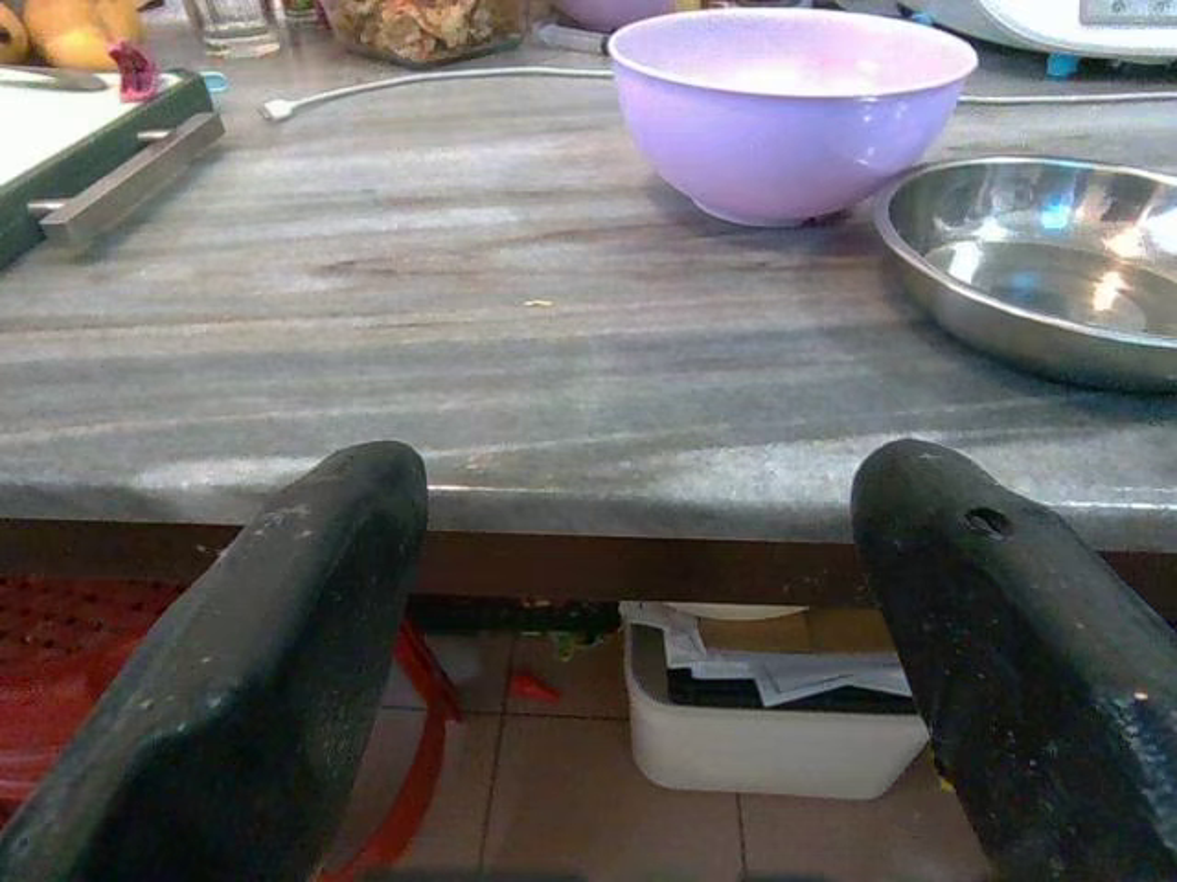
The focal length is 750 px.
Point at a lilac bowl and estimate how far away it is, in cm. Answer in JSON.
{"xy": [775, 114], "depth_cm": 24.5}
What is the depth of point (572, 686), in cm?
91.4
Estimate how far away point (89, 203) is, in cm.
29.0
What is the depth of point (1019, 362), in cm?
22.1
